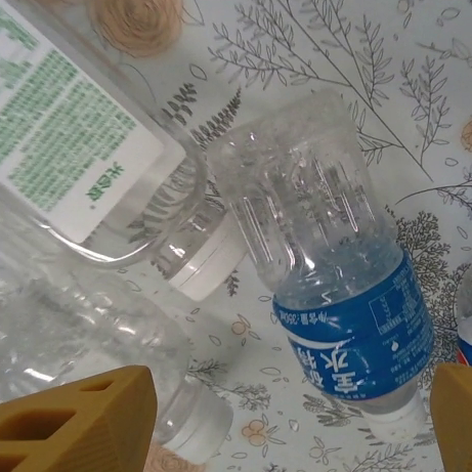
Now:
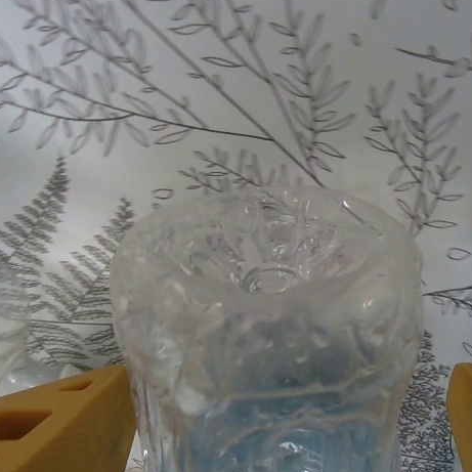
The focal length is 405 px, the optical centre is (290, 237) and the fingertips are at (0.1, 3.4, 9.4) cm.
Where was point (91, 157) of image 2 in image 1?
[255, 89]
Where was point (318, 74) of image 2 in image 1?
[377, 53]
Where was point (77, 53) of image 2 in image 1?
[260, 35]
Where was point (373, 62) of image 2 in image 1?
[404, 49]
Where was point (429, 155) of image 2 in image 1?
[432, 100]
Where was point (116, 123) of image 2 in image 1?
[272, 71]
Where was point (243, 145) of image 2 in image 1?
[336, 88]
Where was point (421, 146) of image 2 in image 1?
[428, 95]
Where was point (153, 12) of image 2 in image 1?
[300, 18]
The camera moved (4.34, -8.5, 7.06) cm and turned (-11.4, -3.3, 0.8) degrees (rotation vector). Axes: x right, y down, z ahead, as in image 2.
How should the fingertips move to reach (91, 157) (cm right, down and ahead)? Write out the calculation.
Match in image 1: (255, 89)
Lens distortion: small
With the camera's turn undone = (255, 89) rotated by (11.4, 3.3, -0.8) degrees = (273, -10)
Shift in x = 273 - 91 = 182 px
Pixels from centre = 273 - 290 = -17 px
Depth = (focal length · move right - pixels from centre · move ahead) / shift = (405 · 4.34 - (-17) · 7.06) / 182 = (1757.7 - (-120.02)) / 182 = 1877.72 / 182 = 10.3 cm
Right of the camera = (x - centre x) · depth / focal length = (91 - 290) · 10.3 / 405 = -5.1 cm
Down from the camera = (y - centre y) · depth / focal length = (157 - 237) · 10.3 / 405 = -2.0 cm
Offset = (right, down, depth) - fingertips = (-5.1, -2.0, 10.3) - (0.1, 3.4, 9.4) = (-5.2, -5.4, 0.9) cm
Between the fingers? no
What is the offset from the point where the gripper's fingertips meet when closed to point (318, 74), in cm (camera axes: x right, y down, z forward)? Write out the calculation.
Match in image 1: (377, 53)
Lens distortion: small
With the camera's turn undone = (377, 53) rotated by (11.4, 3.3, -0.8) degrees = (411, -61)
Shift in y = -61 - 74 = -135 px
Pixels from centre = -61 - 237 = -298 px
Depth = (focal length · move down - pixels from centre · move ahead) / shift = (405 · (-8.5) - (-298) · 7.06) / (-135) = (-3442.5 - (-2103.88)) / (-135) = -1338.62 / (-135) = 9.9 cm
Right of the camera = (x - centre x) · depth / focal length = (318 - 290) · 9.9 / 405 = 0.7 cm
Down from the camera = (y - centre y) · depth / focal length = (74 - 237) · 9.9 / 405 = -4.0 cm
Offset = (right, down, depth) - fingertips = (0.7, -4.0, 9.9) - (0.1, 3.4, 9.4) = (0.6, -7.4, 0.5) cm
Between the fingers? no
